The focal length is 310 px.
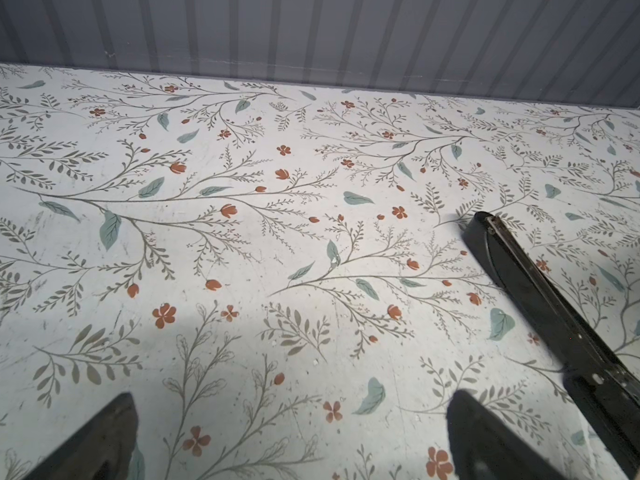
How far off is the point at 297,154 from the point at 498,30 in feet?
1.32

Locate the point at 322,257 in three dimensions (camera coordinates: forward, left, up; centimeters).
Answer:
(27.5, -0.1, -1.4)

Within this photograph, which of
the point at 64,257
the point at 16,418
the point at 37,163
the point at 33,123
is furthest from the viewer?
the point at 33,123

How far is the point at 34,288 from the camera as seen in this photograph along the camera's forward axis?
0.670 feet

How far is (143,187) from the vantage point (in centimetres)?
27.8

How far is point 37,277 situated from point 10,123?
19.8cm

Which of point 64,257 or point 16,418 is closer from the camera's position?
point 16,418

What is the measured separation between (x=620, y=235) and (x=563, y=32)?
1.139ft

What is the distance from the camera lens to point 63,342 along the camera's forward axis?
0.19m

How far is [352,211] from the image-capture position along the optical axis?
0.32 m

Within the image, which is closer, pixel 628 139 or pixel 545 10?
pixel 545 10

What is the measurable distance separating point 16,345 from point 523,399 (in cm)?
34.3

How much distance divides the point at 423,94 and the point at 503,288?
0.34 meters

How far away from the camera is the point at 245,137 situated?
1.163 feet

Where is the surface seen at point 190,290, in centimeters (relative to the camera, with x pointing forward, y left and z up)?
(23.0, 9.9, -3.6)

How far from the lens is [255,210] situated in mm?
291

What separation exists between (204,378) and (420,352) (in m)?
0.15

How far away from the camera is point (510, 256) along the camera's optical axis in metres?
0.28

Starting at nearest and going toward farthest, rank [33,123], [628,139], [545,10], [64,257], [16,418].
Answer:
[16,418] → [64,257] → [33,123] → [545,10] → [628,139]

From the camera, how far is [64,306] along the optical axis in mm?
202

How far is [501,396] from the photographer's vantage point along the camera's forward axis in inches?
9.37

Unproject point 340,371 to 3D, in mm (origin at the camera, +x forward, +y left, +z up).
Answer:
(221, -13, -85)
